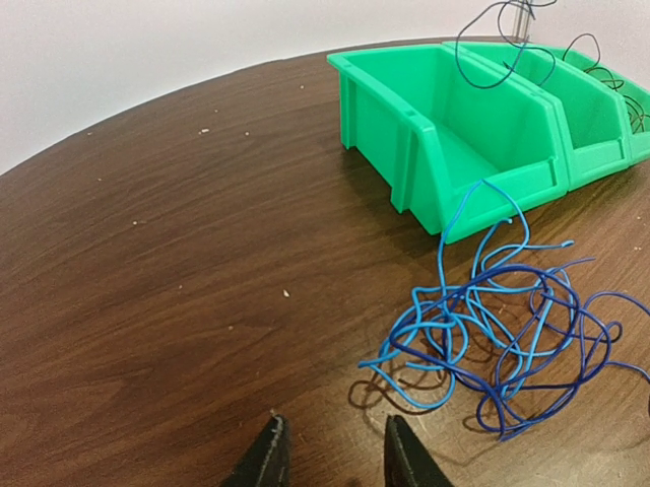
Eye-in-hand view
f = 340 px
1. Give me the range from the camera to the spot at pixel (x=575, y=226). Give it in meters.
approximately 0.227 meters
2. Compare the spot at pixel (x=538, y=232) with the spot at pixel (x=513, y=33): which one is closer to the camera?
the spot at pixel (x=538, y=232)
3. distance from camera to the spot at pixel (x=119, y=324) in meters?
approximately 0.190 meters
